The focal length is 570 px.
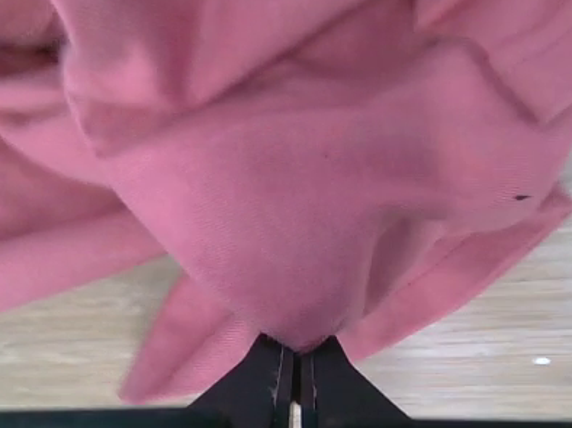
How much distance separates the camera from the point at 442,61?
0.161 meters

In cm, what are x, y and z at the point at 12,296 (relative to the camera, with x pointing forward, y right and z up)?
(18.5, -8.8, -2.7)

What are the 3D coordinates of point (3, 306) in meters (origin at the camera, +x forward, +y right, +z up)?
(0.186, -0.092, -0.030)

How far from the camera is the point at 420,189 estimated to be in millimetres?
149

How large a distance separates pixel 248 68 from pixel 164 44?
0.89 inches

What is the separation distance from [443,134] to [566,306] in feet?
0.265

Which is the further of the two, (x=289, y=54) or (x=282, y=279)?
(x=289, y=54)

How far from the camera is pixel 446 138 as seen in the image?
0.505 feet

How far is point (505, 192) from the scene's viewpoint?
163mm

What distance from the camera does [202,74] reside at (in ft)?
0.514

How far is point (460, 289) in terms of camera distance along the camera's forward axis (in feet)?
0.622

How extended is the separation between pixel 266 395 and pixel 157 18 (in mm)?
106

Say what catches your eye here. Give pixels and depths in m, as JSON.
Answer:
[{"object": "pink cloth", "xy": [308, 193], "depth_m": 0.141}]

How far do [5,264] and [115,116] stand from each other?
0.067 meters

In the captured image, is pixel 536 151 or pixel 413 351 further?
pixel 413 351

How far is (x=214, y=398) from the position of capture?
0.293 feet

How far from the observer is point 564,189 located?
0.175 metres

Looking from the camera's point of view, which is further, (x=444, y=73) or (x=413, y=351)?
(x=413, y=351)
